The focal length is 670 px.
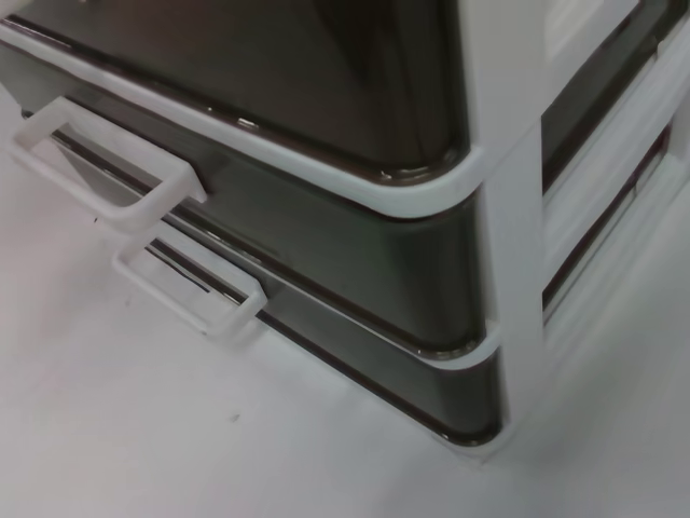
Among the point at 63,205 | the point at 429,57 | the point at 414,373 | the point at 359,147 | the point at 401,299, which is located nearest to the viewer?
the point at 429,57

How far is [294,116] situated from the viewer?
181 mm

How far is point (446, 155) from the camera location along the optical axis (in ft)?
0.542

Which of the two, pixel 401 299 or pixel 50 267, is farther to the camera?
pixel 50 267

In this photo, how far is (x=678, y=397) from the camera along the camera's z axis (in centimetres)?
31.6

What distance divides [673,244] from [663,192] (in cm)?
2.9

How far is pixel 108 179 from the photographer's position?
1.117ft

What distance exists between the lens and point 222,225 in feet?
0.961

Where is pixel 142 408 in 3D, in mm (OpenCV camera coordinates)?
(-104, 88, 380)

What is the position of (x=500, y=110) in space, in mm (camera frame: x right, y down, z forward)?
(42, -35, 164)

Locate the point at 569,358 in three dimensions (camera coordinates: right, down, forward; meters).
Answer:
(0.119, 0.052, 0.331)

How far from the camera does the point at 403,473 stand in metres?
0.324

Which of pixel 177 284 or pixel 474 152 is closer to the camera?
pixel 474 152

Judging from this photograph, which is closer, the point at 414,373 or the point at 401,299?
the point at 401,299

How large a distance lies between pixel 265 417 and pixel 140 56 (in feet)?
0.676

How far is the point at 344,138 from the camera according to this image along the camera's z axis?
17.2cm

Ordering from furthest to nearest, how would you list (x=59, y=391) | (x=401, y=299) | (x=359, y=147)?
(x=59, y=391)
(x=401, y=299)
(x=359, y=147)

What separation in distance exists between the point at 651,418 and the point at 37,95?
1.093 ft

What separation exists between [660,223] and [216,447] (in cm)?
26.4

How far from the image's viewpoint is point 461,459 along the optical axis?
32.0 cm

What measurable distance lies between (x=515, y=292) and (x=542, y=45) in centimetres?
9.4

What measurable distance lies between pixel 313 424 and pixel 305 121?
210 millimetres

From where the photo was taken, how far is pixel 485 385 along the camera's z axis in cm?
26.7
